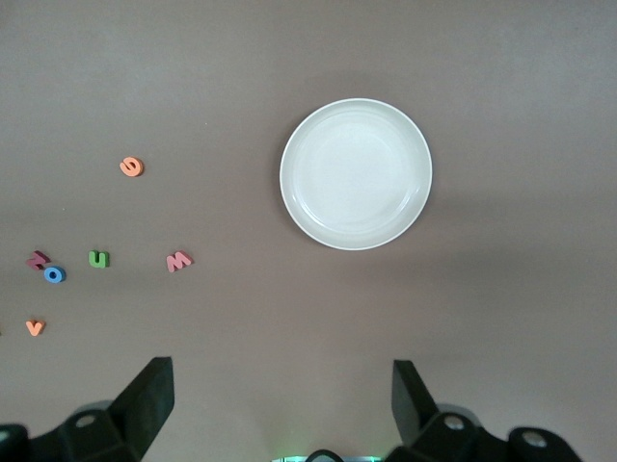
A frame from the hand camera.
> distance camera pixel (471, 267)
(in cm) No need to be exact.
55cm
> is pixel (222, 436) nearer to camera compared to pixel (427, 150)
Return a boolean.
false
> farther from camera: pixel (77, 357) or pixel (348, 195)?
pixel (77, 357)
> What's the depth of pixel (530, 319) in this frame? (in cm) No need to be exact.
57cm
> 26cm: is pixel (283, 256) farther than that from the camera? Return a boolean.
true
